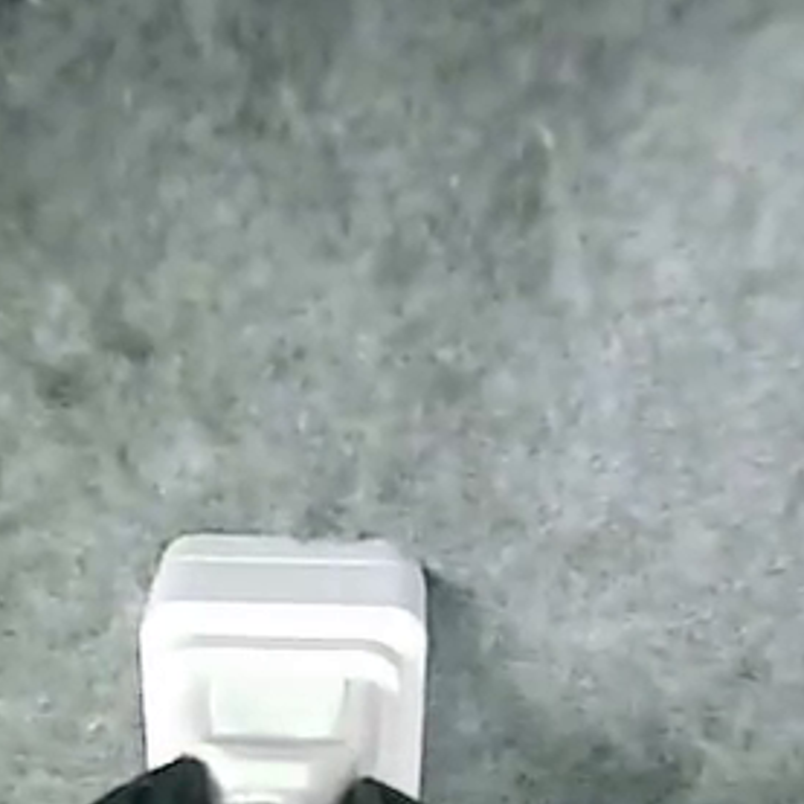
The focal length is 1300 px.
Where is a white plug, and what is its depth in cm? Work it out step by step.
Pixel: (285, 645)
Edge pixels: (148, 753), (420, 763)
Span in the image = √((420 - 148)² + (763 - 753)²) = 272 px
Real span ≈ 2.7 cm
Distance = focal length × real span / span in the image = 1300 × 2.7 / 272 = 12.9 cm
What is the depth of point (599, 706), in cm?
14.1
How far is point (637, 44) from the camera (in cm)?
10.6
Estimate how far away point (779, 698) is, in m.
0.14
